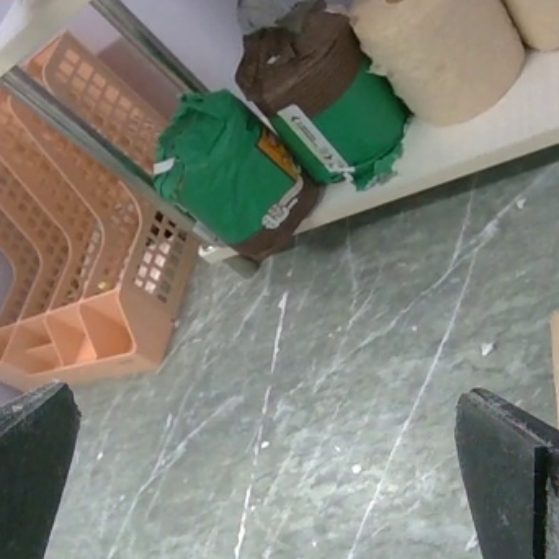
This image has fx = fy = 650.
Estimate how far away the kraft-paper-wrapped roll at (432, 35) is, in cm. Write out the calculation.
True size ≈ 10.8 cm
Edges: (373, 65), (500, 1)
Size in the image = sqrt((500 - 373)^2 + (65 - 1)^2) = 142 px
Depth = focal length * true size / size in the image = 650 * 10.8 / 142 = 49.4 cm
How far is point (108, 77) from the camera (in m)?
0.80
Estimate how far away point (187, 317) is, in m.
0.80
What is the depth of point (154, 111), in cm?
85.3
